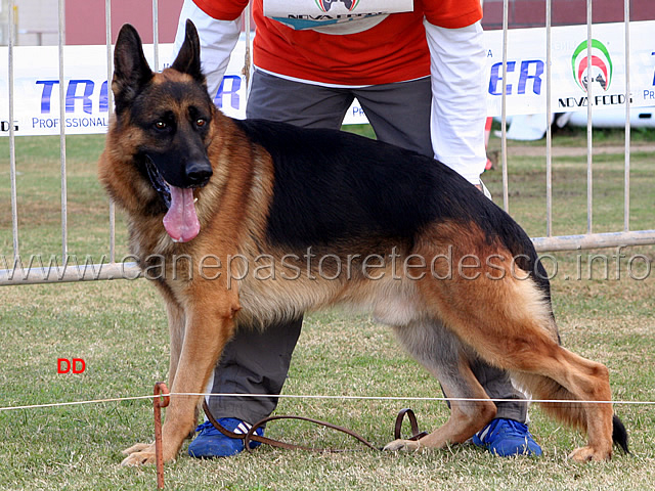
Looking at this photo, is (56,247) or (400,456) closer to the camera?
(400,456)

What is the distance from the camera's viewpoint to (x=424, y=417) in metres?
6.91

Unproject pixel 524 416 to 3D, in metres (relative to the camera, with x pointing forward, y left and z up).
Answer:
(6.39, -0.79, -0.69)

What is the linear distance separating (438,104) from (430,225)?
2.34ft

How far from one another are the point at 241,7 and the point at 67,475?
1.99 meters

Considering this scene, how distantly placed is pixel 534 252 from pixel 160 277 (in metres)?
1.45

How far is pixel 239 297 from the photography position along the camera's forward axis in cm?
588

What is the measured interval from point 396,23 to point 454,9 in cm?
42

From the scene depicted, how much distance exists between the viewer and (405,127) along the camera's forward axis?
659cm

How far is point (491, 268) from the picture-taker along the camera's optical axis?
224 inches

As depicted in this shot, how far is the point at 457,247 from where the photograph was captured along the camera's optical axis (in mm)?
5652

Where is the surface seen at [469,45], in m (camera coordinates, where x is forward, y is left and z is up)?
(6.07, -0.54, 0.76)

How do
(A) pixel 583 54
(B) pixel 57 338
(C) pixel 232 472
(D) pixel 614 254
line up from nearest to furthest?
(C) pixel 232 472 → (B) pixel 57 338 → (D) pixel 614 254 → (A) pixel 583 54

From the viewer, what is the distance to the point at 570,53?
1605cm

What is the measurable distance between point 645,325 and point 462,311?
14.3 ft

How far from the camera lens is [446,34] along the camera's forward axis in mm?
6008

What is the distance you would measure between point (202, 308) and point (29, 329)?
4.21 meters

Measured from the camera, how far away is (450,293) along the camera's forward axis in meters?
5.66

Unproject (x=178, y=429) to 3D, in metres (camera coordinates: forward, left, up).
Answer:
(5.69, 0.53, -0.66)

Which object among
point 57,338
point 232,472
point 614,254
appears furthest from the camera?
point 614,254

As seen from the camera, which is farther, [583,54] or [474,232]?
[583,54]

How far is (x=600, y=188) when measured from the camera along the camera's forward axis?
65.2 ft
